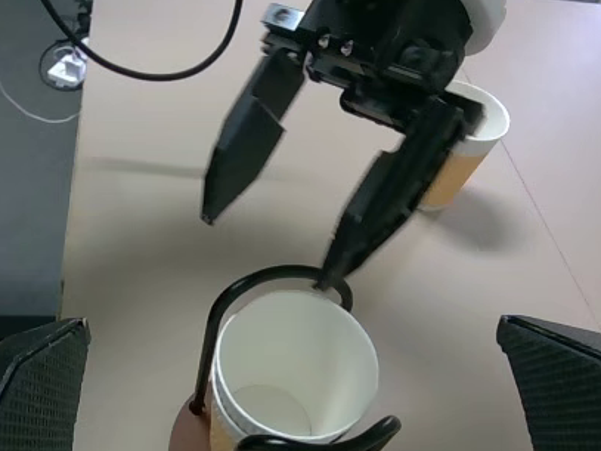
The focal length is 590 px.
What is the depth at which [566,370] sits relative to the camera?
0.285ft

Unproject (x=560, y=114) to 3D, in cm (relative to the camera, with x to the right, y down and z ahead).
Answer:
(25.8, -10.9, 62.4)

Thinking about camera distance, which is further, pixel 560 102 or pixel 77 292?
pixel 560 102

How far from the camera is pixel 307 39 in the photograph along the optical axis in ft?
0.758

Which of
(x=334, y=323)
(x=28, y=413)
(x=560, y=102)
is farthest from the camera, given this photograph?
(x=560, y=102)

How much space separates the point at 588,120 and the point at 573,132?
31 millimetres

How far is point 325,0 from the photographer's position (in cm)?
22.9

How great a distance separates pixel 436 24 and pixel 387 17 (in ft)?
0.056

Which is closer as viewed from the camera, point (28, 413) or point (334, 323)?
point (28, 413)

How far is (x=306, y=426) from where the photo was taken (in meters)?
0.299

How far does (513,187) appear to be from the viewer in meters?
0.529

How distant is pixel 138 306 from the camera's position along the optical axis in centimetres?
36.2

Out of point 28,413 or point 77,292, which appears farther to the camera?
point 77,292

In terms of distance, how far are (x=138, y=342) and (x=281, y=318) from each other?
120 mm

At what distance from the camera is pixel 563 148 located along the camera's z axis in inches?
23.01

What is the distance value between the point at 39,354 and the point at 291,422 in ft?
0.788

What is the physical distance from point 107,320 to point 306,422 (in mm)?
141

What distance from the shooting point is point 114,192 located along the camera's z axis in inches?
16.59

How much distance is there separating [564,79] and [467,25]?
50.8cm

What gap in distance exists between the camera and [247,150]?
0.254 meters

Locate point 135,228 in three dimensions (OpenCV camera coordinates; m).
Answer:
(-0.117, 0.002, 0.404)

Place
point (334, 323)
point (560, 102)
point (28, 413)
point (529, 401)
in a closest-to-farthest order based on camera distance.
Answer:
1. point (28, 413)
2. point (529, 401)
3. point (334, 323)
4. point (560, 102)

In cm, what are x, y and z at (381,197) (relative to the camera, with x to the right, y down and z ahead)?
(2.7, -0.9, 20.6)
